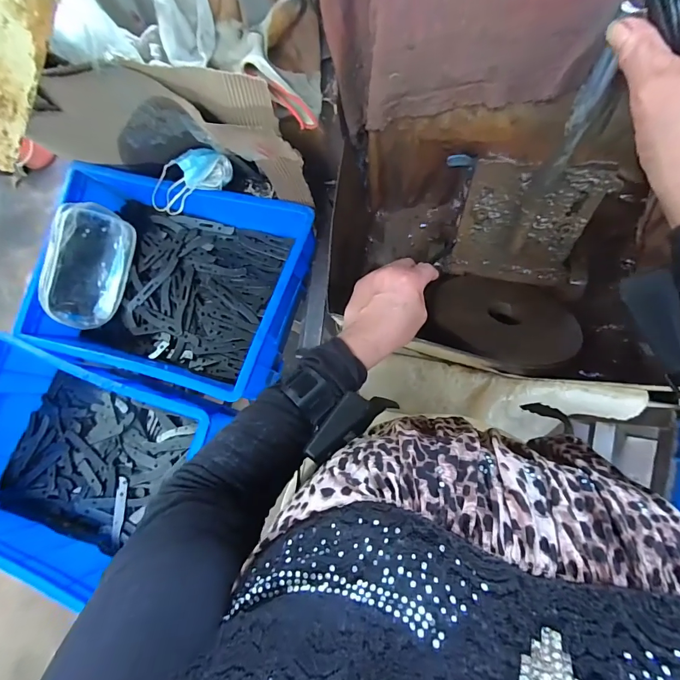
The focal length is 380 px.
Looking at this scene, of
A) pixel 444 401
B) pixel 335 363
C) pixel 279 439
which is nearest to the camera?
pixel 279 439

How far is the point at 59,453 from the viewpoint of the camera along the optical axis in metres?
0.649

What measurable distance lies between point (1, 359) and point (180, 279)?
30.4 centimetres

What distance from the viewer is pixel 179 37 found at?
16.08 inches

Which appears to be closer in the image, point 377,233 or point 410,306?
point 410,306

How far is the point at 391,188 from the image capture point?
1.883 ft

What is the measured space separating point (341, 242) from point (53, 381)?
61.8 cm

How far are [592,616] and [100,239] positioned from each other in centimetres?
74.6

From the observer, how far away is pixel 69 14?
1.441 ft

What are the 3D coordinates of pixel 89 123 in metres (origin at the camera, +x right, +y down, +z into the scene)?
(-0.327, -0.282, 0.501)

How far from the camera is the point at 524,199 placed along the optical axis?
45.1 cm

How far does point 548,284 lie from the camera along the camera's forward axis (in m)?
0.562

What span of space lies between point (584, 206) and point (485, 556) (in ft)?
1.451

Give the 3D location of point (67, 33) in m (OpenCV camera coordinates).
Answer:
(-0.314, -0.353, 0.442)

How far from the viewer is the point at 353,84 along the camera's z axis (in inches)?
17.81

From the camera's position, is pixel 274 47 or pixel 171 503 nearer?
pixel 171 503

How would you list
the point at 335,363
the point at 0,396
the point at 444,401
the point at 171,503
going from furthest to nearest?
1. the point at 0,396
2. the point at 444,401
3. the point at 335,363
4. the point at 171,503

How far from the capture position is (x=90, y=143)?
55.3 centimetres

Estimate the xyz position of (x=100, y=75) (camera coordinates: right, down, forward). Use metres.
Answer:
(-0.256, -0.283, 0.411)

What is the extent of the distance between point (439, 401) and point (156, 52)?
53.7cm

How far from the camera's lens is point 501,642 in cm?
15.7

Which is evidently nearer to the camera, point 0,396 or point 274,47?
point 274,47

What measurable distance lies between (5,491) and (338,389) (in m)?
0.682
